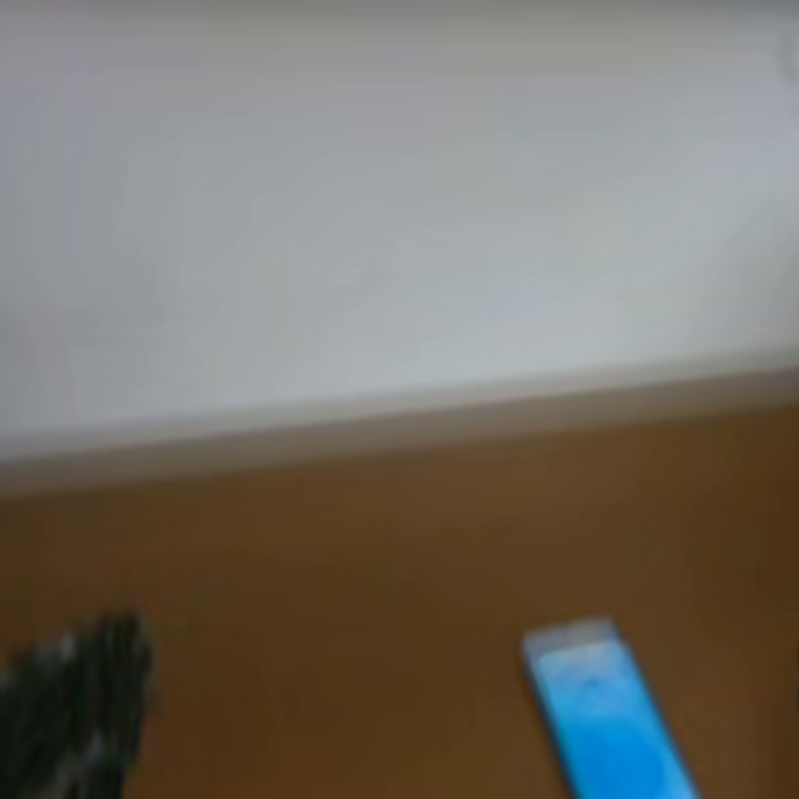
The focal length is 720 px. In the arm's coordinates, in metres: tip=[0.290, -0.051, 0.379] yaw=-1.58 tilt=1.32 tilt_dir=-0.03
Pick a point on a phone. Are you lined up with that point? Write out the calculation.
Phone: pixel (618, 753)
Going straight down, the gripper lands: below the picture
Gap right in the picture ≈ 0.126 m
Gap up in the picture ≈ 0.161 m
Picture right, in the arm's axes = (cos(yaw), sin(yaw)) = (cos(-1.58), sin(-1.58)) = (-0.009, -1.000)
Picture up, in the arm's axes = (-sin(yaw), cos(yaw)) = (1.000, -0.009)
Move = gap right × picture right + gap up × picture up = 0.126 × (-0.009, -1.000) + 0.161 × (1.000, -0.009) = (0.160, -0.127) m
New position = tip + move = (0.290, -0.051) + (0.160, -0.127) = (0.450, -0.178) m
Distance to move = √(0.160² + (-0.127)²) = 0.204 m
Lined up (within 0.02 m)? 0.204 ≥ 0.02, so no
